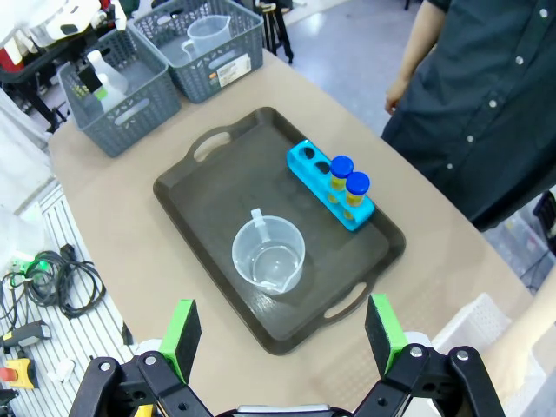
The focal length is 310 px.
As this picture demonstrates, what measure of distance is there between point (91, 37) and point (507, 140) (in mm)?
752

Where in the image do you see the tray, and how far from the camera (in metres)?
[208, 209], 0.561 metres

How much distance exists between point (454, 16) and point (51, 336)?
1.120m

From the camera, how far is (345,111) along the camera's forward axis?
0.630m

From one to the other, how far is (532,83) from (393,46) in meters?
1.998

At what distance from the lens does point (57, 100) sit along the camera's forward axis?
6.380 ft

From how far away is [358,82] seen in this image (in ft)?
6.125

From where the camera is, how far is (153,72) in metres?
0.721

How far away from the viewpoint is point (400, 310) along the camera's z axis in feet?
1.544

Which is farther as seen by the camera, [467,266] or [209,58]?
[209,58]

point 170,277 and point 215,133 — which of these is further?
point 215,133

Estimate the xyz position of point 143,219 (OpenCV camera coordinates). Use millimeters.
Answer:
(-259, 10, 570)

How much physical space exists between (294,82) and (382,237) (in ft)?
1.299

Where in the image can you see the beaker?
(267,256)

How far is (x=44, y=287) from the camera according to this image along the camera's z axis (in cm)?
64.5

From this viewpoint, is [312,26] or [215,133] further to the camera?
[312,26]

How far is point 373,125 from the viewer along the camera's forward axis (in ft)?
5.653

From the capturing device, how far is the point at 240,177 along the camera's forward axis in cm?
58.1

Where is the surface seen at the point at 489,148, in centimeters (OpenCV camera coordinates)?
(39.8, -12.5, 49.3)
